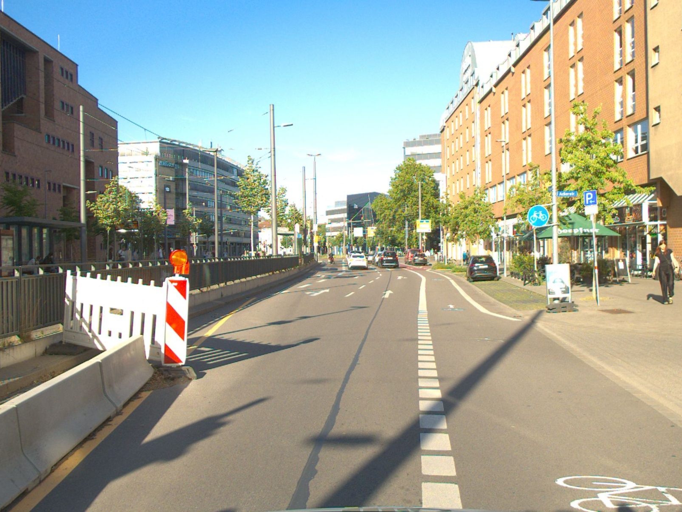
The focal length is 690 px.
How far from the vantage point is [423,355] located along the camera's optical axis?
10823mm

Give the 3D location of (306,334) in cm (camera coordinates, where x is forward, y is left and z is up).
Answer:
(1367, 69, -148)

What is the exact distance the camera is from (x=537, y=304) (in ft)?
74.1

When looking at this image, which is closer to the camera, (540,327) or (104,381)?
(104,381)

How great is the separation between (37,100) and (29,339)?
64.0 meters

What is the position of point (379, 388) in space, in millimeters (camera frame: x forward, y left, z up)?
(8116, -456, -1487)

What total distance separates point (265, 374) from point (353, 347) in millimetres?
3088

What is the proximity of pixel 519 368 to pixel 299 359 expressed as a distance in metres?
3.24

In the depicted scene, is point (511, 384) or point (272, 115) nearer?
point (511, 384)

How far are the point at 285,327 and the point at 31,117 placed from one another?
60302mm

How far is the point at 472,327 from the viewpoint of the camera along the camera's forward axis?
15.3 meters

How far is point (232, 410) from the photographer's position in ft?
22.4

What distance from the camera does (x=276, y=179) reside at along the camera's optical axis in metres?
41.3

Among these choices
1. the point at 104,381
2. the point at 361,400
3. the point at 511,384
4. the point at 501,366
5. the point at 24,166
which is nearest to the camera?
the point at 104,381

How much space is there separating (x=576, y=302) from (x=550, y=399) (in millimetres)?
15059

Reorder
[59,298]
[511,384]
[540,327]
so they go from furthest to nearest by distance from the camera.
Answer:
[540,327], [59,298], [511,384]

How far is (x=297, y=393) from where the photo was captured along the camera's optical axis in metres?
7.86

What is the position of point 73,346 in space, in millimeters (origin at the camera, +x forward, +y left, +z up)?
(9795, 3763, -1207)

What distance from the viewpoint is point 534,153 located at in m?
56.0

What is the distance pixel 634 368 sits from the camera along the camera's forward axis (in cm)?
949

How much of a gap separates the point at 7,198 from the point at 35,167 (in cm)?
1216

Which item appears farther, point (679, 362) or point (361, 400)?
point (679, 362)

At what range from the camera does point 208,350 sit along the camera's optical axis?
11413 mm
